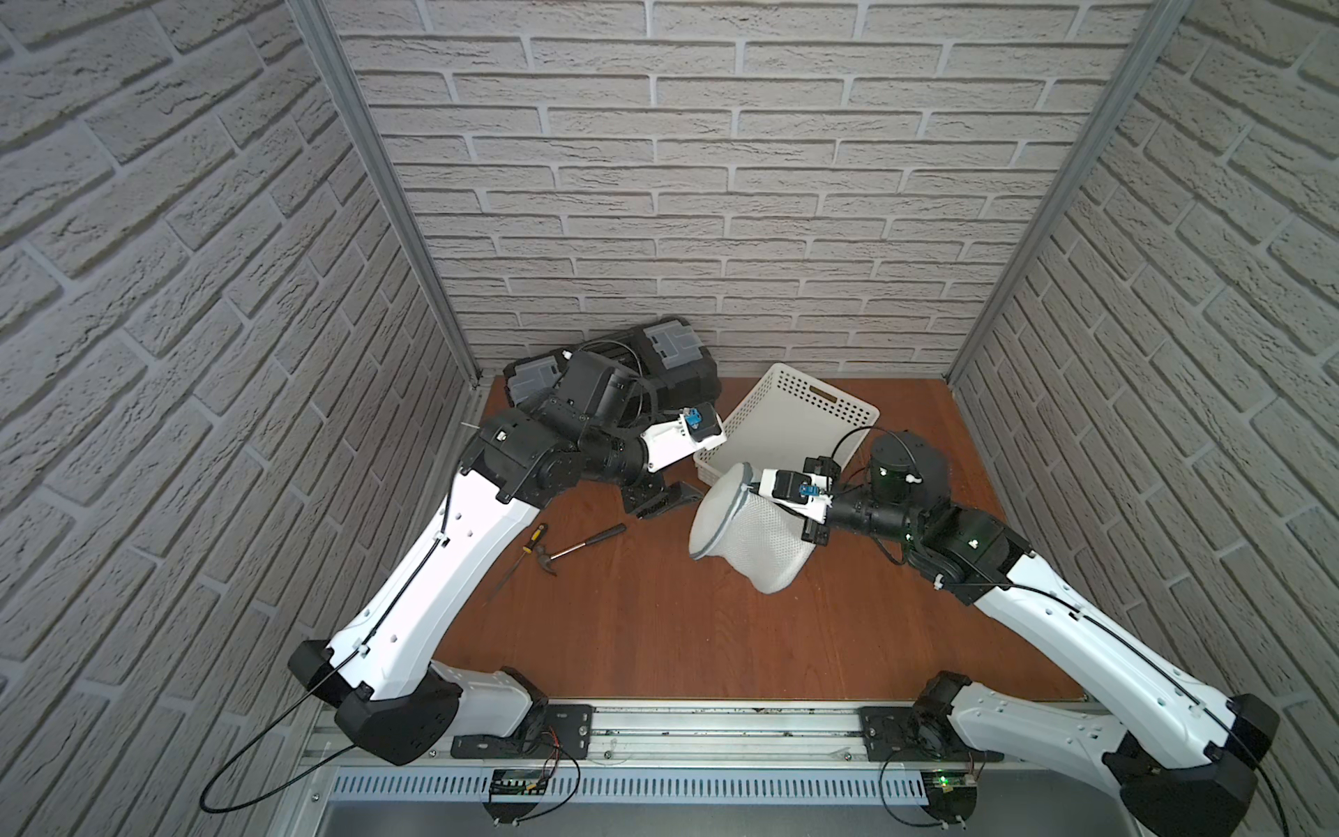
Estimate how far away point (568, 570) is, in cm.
92.5
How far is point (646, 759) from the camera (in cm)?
74.2
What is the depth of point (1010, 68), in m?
0.772
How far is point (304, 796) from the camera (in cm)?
71.1
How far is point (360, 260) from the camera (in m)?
0.844
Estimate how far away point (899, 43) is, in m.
0.746
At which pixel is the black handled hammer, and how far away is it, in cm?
(543, 556), 92.5 cm
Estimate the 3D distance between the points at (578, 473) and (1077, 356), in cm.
89.2
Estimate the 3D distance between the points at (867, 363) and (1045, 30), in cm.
66.9
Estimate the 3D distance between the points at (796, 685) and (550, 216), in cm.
93.2
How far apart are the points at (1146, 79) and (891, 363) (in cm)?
64.3
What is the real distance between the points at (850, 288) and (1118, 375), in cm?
48.9
